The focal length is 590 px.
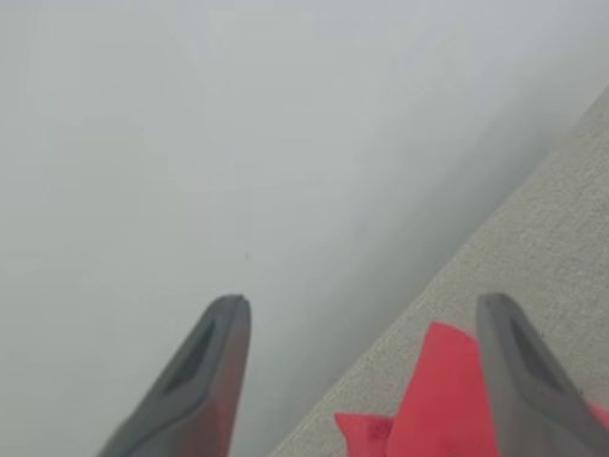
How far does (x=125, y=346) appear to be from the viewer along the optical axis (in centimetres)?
36.4

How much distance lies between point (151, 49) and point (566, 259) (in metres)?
0.232

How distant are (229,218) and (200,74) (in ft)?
0.287

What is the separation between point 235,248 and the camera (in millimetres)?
381

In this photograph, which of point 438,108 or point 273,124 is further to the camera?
point 438,108

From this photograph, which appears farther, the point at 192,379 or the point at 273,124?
the point at 273,124

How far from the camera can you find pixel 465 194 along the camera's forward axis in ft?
1.599

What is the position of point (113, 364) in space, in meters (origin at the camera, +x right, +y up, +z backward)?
(-0.114, -0.082, -0.364)

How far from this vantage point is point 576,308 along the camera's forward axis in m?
0.252

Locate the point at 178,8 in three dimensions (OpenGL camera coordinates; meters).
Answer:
(-0.062, 0.109, -0.310)

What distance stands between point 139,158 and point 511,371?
0.913 feet

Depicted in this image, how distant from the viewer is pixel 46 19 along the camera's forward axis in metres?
0.280

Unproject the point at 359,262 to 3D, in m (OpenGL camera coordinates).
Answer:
(0.041, -0.026, -0.447)

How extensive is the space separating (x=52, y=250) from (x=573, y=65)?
441 millimetres

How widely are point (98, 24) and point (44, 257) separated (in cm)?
11.9

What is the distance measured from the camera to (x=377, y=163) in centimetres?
42.1

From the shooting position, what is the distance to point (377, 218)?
1.446ft

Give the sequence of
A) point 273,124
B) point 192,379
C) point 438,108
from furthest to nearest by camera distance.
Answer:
point 438,108
point 273,124
point 192,379

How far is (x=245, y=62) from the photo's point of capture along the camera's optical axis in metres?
0.339

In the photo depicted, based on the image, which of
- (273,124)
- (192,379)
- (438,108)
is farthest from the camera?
(438,108)

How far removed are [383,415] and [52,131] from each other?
0.674 ft

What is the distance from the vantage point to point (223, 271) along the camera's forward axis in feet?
1.257
